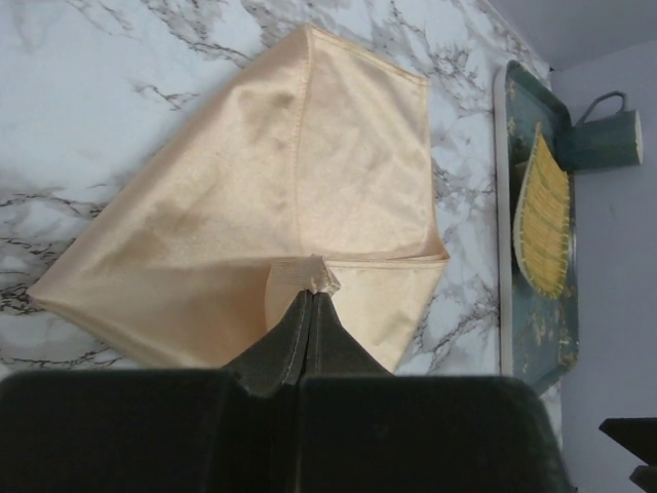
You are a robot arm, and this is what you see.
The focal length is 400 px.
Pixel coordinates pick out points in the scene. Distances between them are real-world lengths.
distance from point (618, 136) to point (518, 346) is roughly 35.8cm
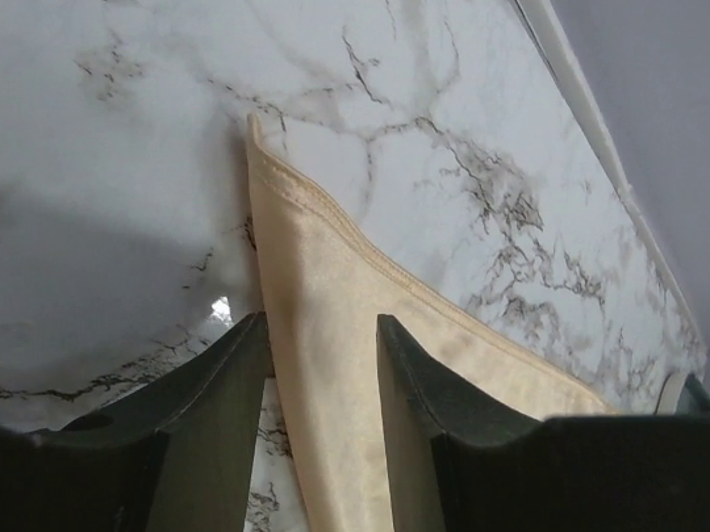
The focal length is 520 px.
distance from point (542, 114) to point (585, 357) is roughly 20.6cm
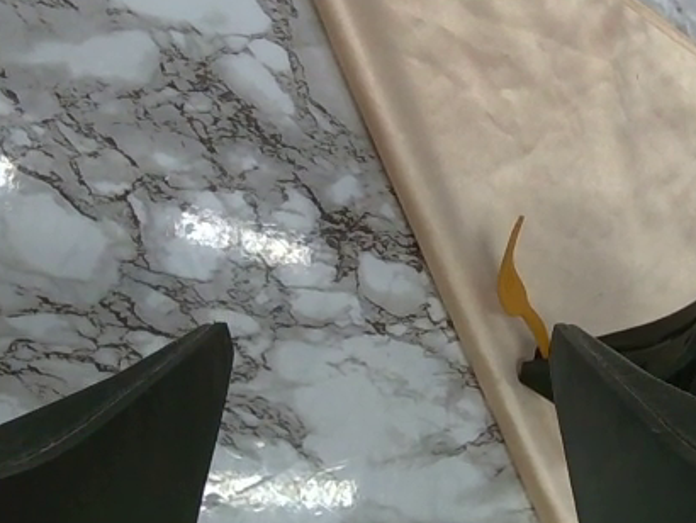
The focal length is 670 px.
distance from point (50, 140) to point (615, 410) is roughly 19.9cm
